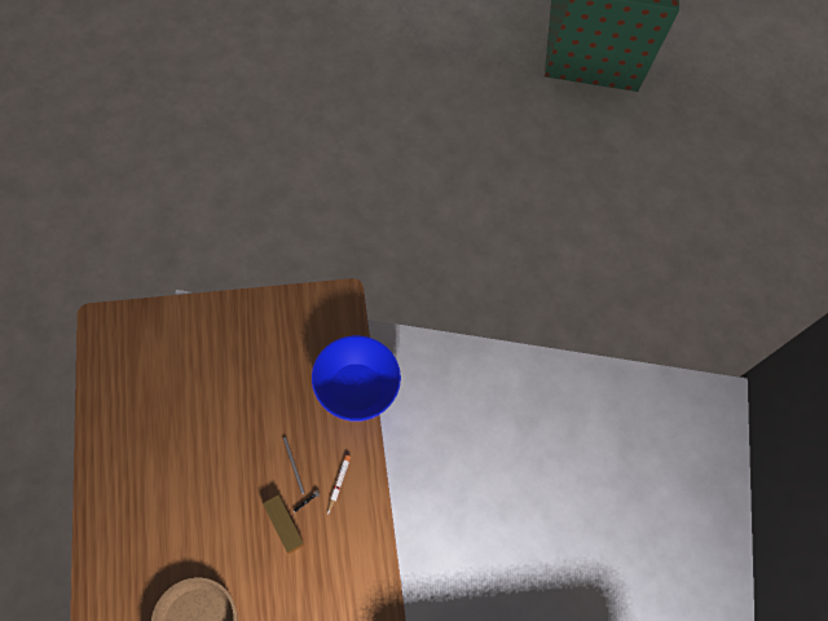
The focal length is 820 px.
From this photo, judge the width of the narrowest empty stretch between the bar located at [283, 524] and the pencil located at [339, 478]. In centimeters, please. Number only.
4.7
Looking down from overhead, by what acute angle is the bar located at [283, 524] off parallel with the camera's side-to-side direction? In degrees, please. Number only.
60
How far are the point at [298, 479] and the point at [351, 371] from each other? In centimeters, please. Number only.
17.5
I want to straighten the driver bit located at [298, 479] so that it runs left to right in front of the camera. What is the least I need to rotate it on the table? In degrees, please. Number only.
69
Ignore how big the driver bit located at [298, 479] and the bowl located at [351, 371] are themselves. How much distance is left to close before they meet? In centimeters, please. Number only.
7.3
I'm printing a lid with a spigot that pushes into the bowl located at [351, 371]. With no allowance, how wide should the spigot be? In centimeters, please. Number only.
12.2
